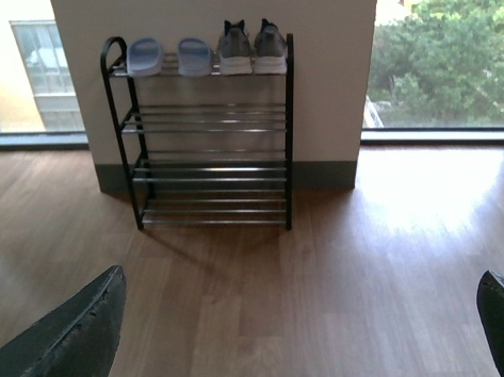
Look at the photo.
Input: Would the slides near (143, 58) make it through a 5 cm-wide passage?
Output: no
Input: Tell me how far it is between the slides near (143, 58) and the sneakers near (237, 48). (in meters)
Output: Around 0.267 m, point to point.
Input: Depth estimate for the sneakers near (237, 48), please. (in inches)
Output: Somewhere near 46.3 in.
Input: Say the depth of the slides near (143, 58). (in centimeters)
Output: It's 119.3 cm away.
